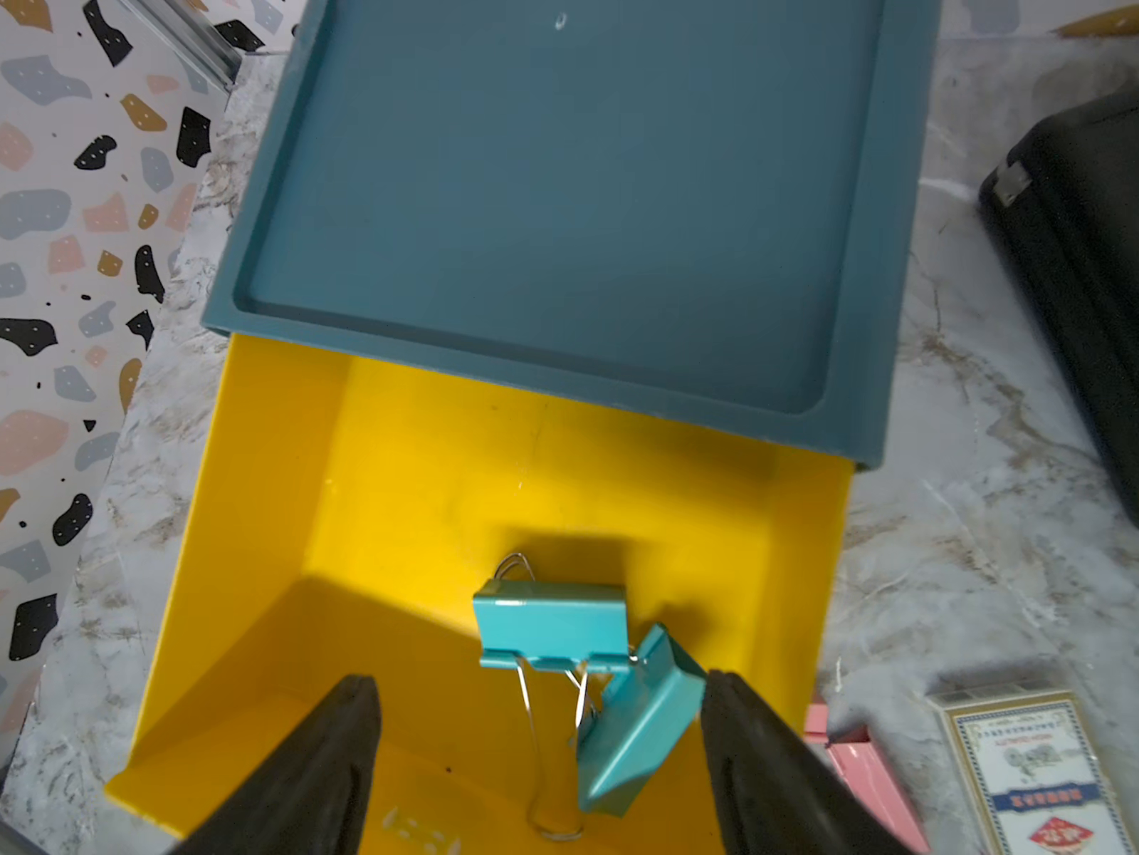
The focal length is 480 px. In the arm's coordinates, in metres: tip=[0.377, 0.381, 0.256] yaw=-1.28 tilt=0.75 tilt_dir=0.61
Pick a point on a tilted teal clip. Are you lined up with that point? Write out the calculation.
Tilted teal clip: pixel (638, 727)
Going straight down, the gripper lands at: (599, 643)
Error right in the image ≈ 0.012 m
Error up in the image ≈ -0.020 m
Image right, in the arm's axes = (cos(yaw), sin(yaw)) = (cos(-1.28), sin(-1.28)) = (0.287, -0.958)
Image up, in the arm's axes = (-sin(yaw), cos(yaw)) = (0.958, 0.287)
Move = error right * image right + error up * image up = 0.012 * (0.287, -0.958) + (-0.020) * (0.958, 0.287) = (-0.016, -0.017) m
Goal = tip + move = (0.377, 0.381) + (-0.016, -0.017) = (0.361, 0.364) m
Distance to move = sqrt((-0.016)^2 + (-0.017)^2) = 0.023 m
Lined up (within 0.02 m)? 0.023 >= 0.02, so no
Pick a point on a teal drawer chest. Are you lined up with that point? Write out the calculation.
Teal drawer chest: pixel (557, 184)
Going straight down, the gripper lands at: (599, 643)
Error right in the image ≈ 0.002 m
Error up in the image ≈ 0.113 m
Image right, in the arm's axes = (cos(yaw), sin(yaw)) = (cos(-1.28), sin(-1.28)) = (0.287, -0.958)
Image up, in the arm's axes = (-sin(yaw), cos(yaw)) = (0.958, 0.287)
Move = error right * image right + error up * image up = 0.002 * (0.287, -0.958) + 0.113 * (0.958, 0.287) = (0.109, 0.031) m
Goal = tip + move = (0.377, 0.381) + (0.109, 0.031) = (0.486, 0.412) m
Distance to move = sqrt(0.109^2 + 0.031^2) = 0.113 m
Lined up (within 0.02 m)? 0.113 >= 0.02, so no
